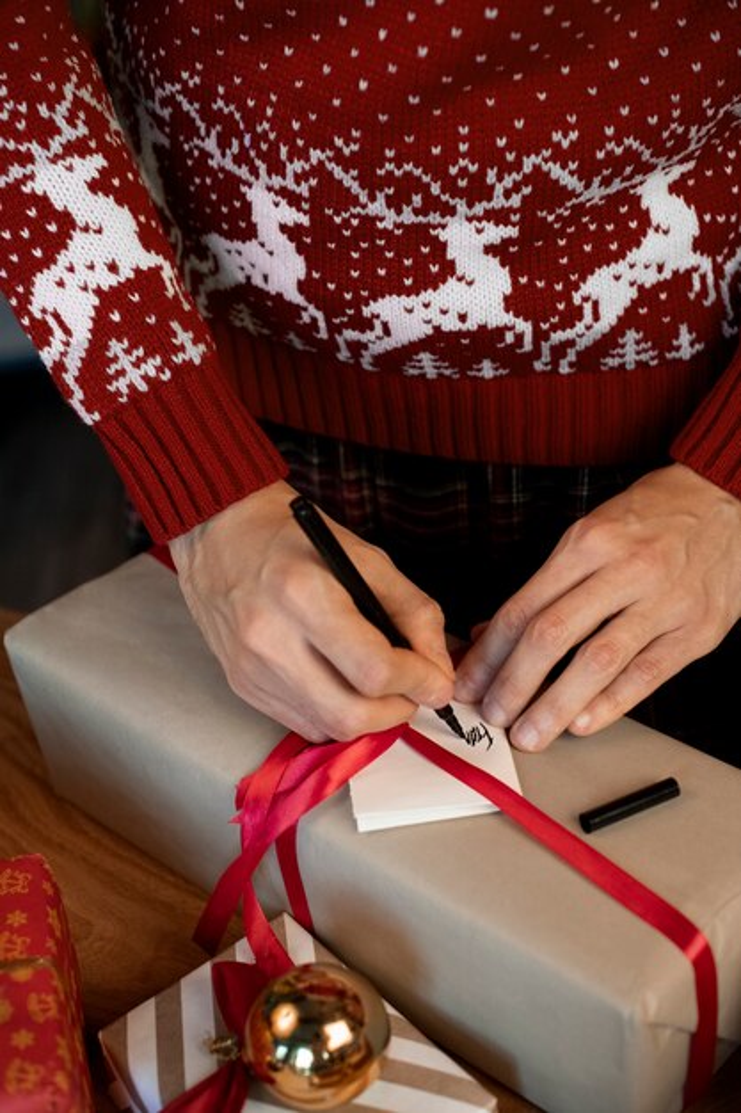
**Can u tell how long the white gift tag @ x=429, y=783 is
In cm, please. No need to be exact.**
8

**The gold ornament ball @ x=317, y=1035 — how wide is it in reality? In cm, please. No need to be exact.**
6

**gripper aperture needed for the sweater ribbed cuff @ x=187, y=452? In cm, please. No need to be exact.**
9

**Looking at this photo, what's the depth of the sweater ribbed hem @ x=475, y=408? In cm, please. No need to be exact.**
112

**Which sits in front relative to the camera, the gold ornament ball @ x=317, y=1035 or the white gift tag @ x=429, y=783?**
gold ornament ball

